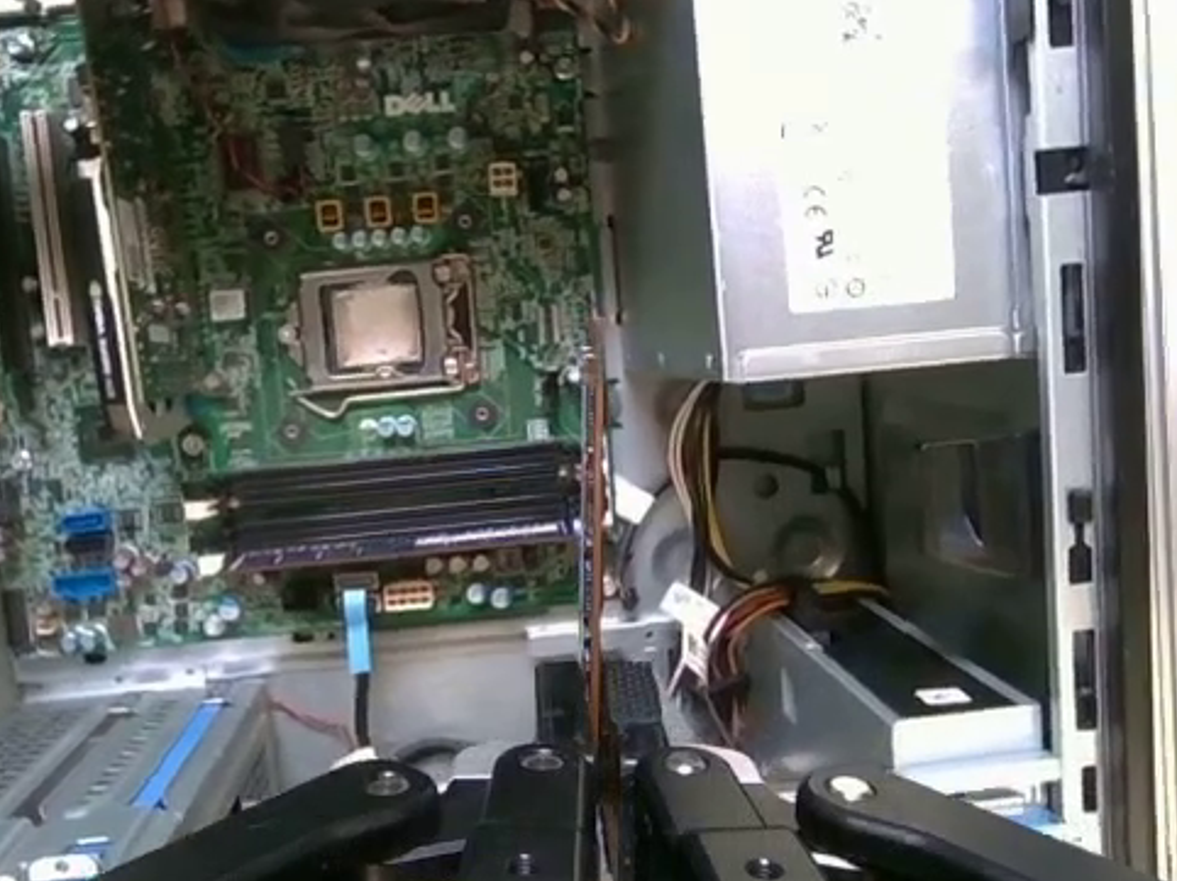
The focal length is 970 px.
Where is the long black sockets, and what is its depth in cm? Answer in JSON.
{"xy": [396, 501], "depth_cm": 37.7}
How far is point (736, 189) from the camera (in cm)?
23.8
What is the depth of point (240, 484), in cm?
37.4
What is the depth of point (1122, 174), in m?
0.227
